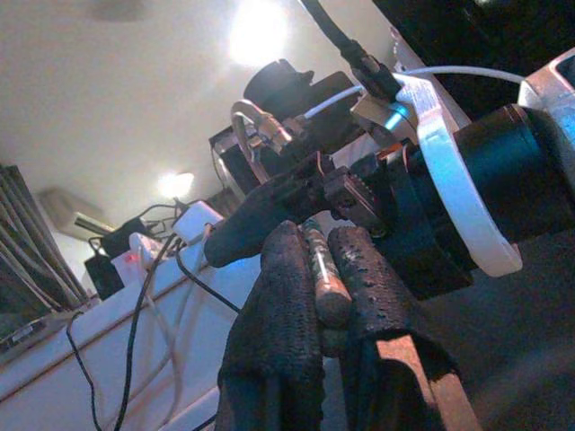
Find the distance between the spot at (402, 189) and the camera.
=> 133 mm.
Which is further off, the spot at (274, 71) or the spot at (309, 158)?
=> The spot at (274, 71).
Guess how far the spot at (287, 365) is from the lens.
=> 56 mm.
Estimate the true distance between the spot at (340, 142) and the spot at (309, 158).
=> 497 mm.
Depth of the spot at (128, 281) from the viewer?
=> 589 mm.
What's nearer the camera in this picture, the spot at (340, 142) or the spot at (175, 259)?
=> The spot at (175, 259).
